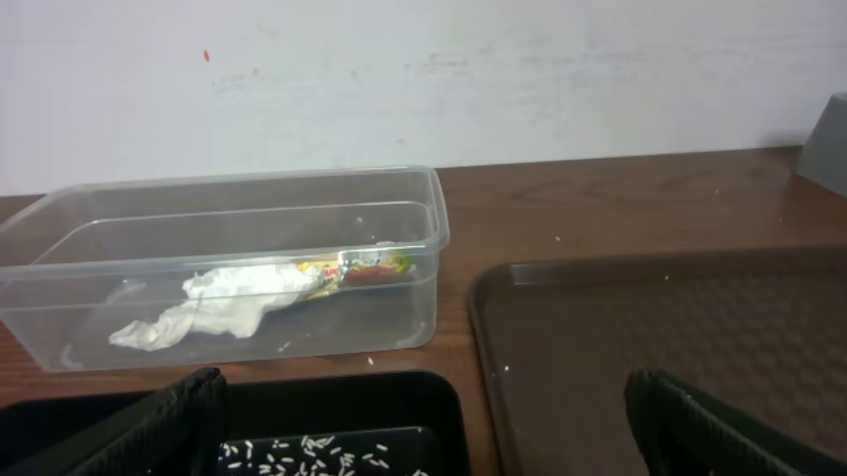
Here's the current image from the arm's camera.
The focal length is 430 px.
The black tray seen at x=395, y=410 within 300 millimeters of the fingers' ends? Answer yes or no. yes
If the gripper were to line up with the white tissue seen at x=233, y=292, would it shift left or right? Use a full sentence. To reach the white tissue seen at x=233, y=292, the hand has to go left.
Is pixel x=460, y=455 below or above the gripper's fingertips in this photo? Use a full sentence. Pixel x=460, y=455 appears below the gripper's fingertips in the photo.
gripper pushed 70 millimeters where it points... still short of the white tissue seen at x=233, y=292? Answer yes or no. yes
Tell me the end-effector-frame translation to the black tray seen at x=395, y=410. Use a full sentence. The hand-frame displacement from the fingertips to the black tray seen at x=395, y=410 is 19 millimeters to the left, 138 millimeters down and 119 millimeters forward.
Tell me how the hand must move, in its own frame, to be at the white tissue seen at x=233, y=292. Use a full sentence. The TCP reaches the white tissue seen at x=233, y=292 after a tool-frame translation of 123 millimeters to the left, 80 millimeters down and 160 millimeters forward.
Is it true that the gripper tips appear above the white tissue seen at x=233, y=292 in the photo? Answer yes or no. No.
